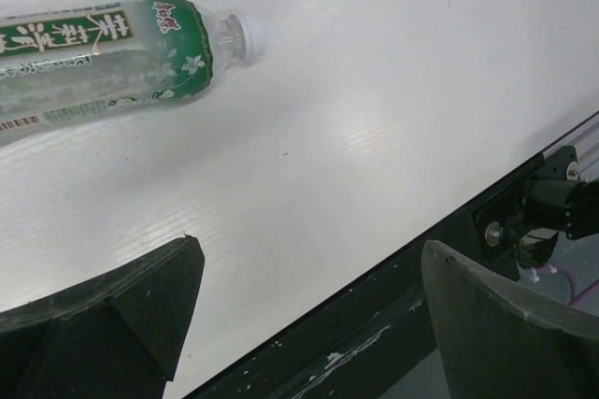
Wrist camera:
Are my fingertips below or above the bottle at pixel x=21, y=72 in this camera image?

In the camera image, the fingertips are below the bottle at pixel x=21, y=72.

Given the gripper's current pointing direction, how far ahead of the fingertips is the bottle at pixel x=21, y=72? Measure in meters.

Something like 0.101 meters.

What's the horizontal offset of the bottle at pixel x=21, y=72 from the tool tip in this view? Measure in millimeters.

Estimate: 154 millimeters to the left.

